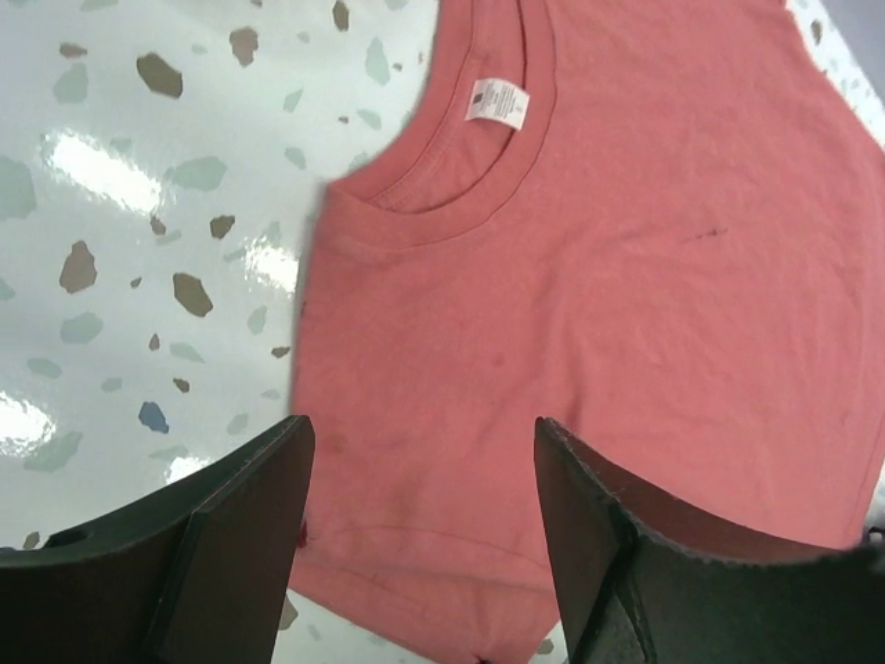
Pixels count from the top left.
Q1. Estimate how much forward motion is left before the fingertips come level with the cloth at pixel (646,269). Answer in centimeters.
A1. 20.0

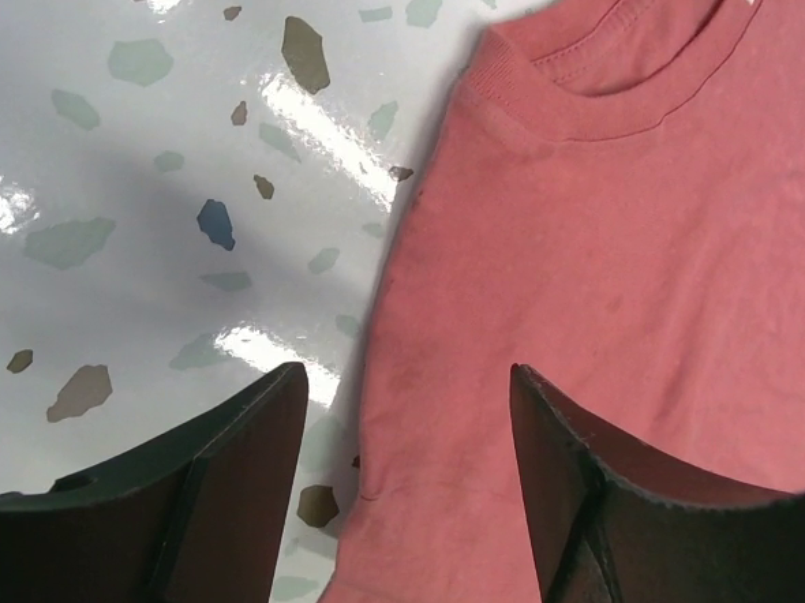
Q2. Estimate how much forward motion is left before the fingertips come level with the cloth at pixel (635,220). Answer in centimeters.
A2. 9.8

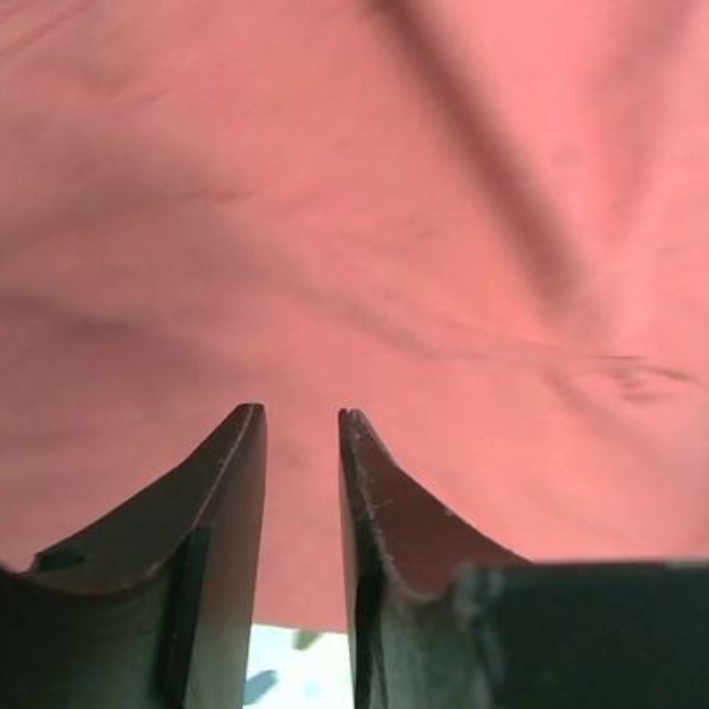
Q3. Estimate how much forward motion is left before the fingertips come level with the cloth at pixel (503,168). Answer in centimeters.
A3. 9.2

